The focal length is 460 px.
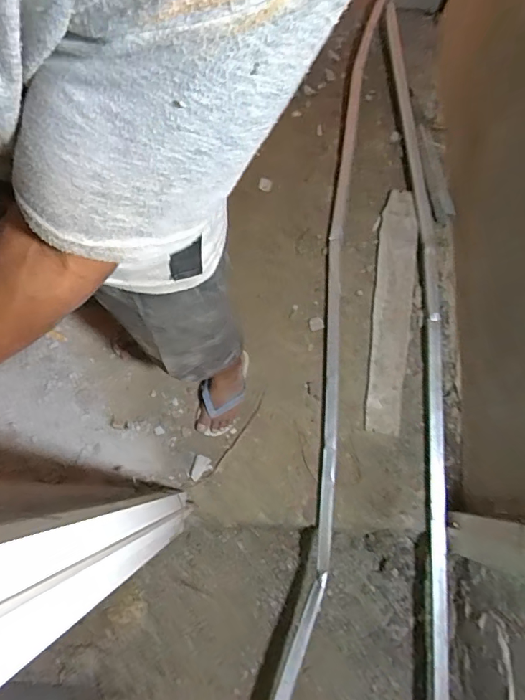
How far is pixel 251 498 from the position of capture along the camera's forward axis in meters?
1.10

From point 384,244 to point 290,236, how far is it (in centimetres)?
25.8

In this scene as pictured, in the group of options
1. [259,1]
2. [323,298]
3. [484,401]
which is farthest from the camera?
[323,298]

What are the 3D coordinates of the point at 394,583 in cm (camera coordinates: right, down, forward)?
(33.3, 58.8, 114.8)

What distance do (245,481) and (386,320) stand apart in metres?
0.54

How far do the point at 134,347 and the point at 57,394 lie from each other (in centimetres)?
23.1

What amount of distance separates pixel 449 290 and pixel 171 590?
106.1cm

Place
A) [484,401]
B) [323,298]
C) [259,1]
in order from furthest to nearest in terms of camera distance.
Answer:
1. [323,298]
2. [484,401]
3. [259,1]

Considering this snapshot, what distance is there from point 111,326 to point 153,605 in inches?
28.30

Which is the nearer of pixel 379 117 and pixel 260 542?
pixel 260 542

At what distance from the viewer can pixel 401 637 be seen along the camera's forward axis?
3.682ft

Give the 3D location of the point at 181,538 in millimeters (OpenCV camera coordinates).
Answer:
(-212, 492, 1187)

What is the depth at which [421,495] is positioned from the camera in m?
1.09

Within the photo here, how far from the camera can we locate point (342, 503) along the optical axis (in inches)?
42.38

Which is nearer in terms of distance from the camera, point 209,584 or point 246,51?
point 246,51

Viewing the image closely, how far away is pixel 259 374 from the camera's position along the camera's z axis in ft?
3.88

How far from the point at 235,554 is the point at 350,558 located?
0.30 metres

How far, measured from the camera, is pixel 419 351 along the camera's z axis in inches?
45.52

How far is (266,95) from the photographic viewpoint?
0.19 meters

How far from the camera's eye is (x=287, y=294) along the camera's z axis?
1248 millimetres

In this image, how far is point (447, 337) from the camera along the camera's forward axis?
117.5cm

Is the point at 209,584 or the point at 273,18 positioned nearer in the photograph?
the point at 273,18

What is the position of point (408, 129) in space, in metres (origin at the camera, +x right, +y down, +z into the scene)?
(0.411, -0.621, 1.283)
